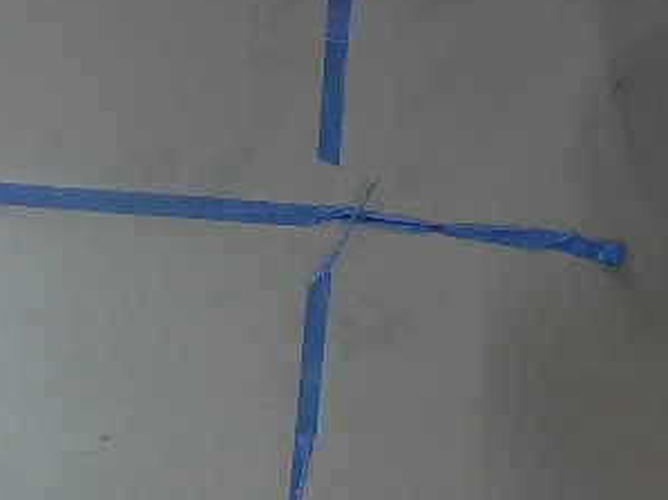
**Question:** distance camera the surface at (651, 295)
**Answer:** 0.478m

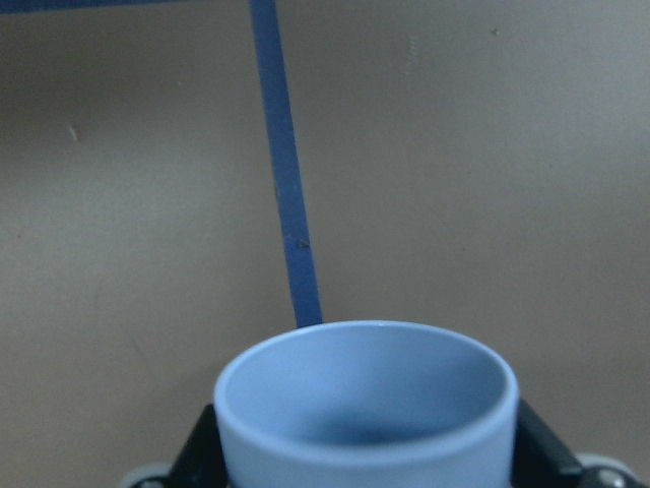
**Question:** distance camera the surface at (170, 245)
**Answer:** 0.174m

